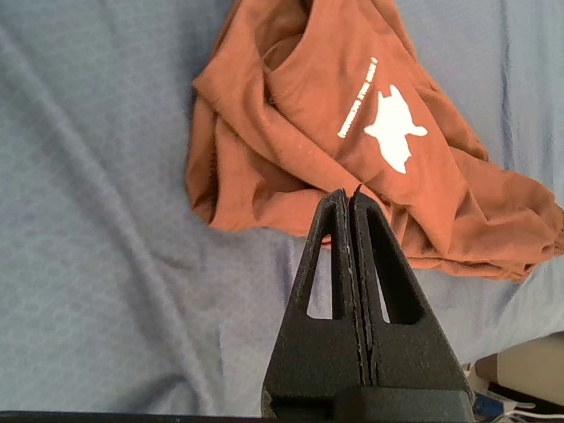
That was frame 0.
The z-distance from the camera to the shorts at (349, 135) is 31 cm.
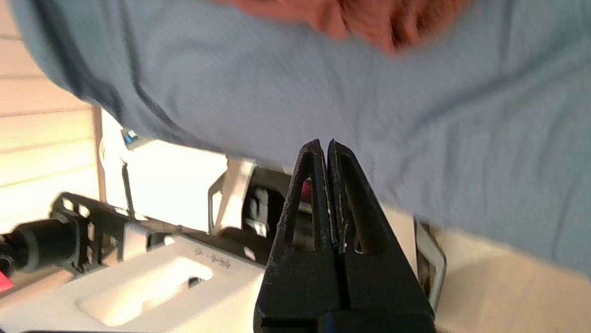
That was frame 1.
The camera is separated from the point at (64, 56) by 42 cm.
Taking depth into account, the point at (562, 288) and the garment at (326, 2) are 90 cm apart.
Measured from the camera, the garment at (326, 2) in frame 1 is 23 cm away.
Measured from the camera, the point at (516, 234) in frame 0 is 40 cm away.
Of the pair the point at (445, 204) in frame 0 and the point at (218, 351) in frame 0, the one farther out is the point at (445, 204) in frame 0.
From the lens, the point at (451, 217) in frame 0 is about 38 cm away.
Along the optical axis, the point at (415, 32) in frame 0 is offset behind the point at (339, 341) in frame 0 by 33 cm.
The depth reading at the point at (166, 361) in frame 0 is 25 cm.
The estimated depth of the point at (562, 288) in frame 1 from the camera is 77 cm.
